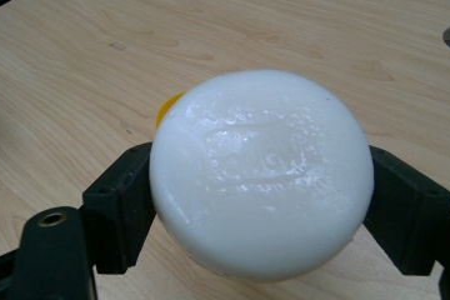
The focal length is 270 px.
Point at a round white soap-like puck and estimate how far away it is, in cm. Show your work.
Position in the image: (261, 165)
Endpoints: (150, 175), (373, 175)
Apparent span = 373 - 150 = 223 px
True span ≈ 6.2 cm
Distance = focal length * true span / apparent span = 270 * 6.2 / 223 = 7.5 cm
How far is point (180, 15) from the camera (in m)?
0.333
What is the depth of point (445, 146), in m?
0.208
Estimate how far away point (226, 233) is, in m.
0.067
